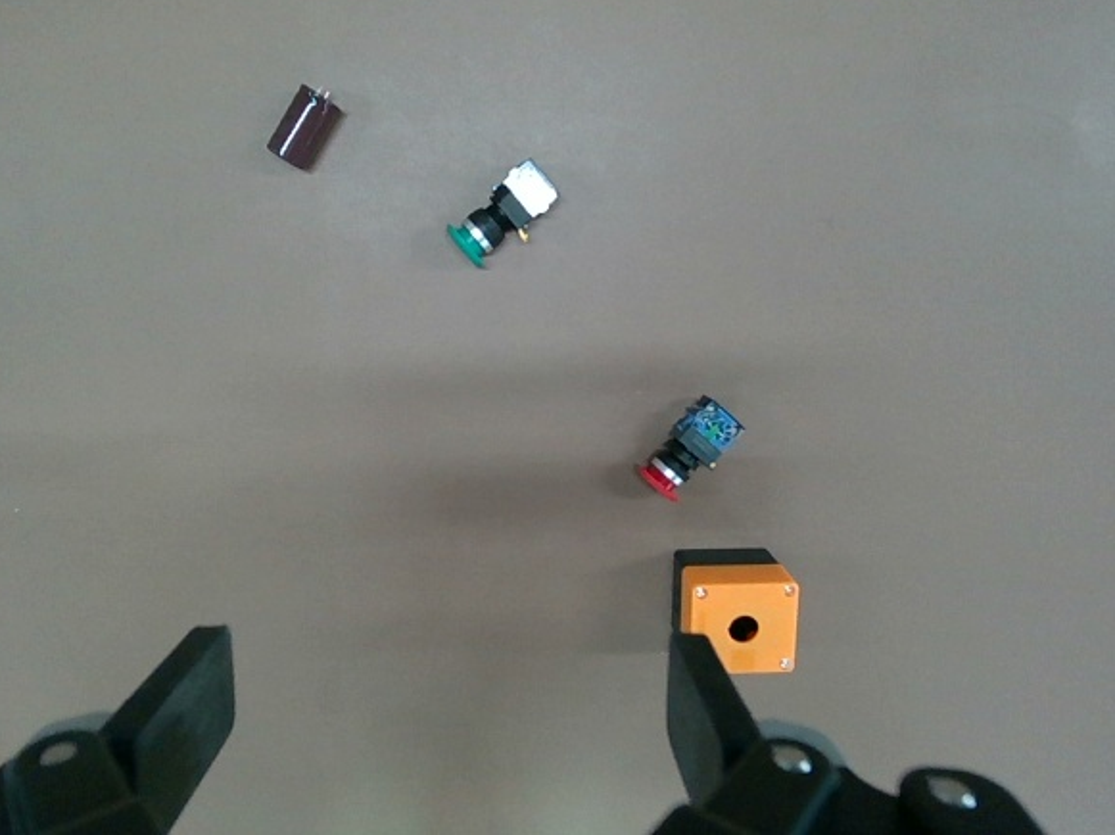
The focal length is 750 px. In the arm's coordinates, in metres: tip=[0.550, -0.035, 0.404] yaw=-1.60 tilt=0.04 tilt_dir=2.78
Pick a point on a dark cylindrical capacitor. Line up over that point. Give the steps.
Dark cylindrical capacitor: pixel (302, 133)
Spot straight below the gripper: (493, 373)
Offset right in the picture ≈ -0.128 m
Offset up in the picture ≈ 0.174 m
Picture right, in the arm's axes = (cos(yaw), sin(yaw)) = (cos(-1.60), sin(-1.60)) = (-0.029, -1.000)
Picture up, in the arm's axes = (-sin(yaw), cos(yaw)) = (1.000, -0.029)
Move = offset right × picture right + offset up × picture up = -0.128 × (-0.029, -1.000) + 0.174 × (1.000, -0.029) = (0.178, 0.123) m
Goal = tip + move = (0.550, -0.035) + (0.178, 0.123) = (0.728, 0.088) m
Length of the move = √(0.178² + 0.123²) = 0.216 m
Lined up before moving (within 0.02 m)? 0.216 ≥ 0.02, so no
